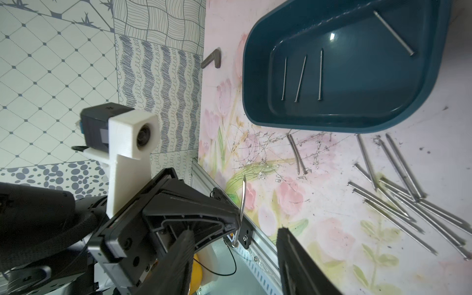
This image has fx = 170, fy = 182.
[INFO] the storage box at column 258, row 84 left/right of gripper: right
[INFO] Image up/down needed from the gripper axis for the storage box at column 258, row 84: up
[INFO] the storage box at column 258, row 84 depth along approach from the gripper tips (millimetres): 287
